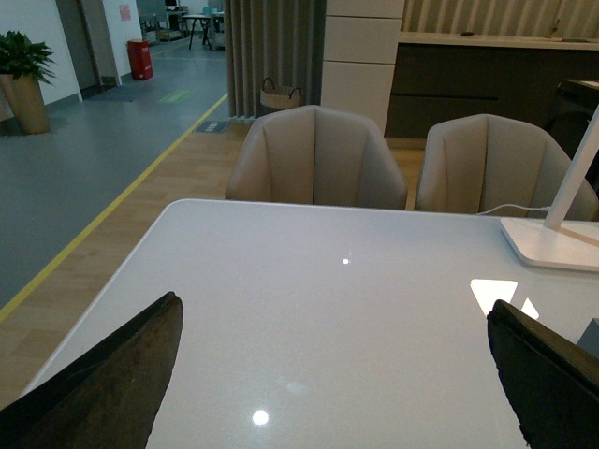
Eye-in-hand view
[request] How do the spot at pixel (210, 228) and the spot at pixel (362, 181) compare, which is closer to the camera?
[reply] The spot at pixel (210, 228)
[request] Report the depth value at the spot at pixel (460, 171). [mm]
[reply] 917 mm
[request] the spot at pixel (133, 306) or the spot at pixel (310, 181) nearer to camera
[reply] The spot at pixel (133, 306)
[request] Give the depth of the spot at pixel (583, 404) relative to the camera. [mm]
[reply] 69 mm
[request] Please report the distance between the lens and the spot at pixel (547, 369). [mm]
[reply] 77 mm
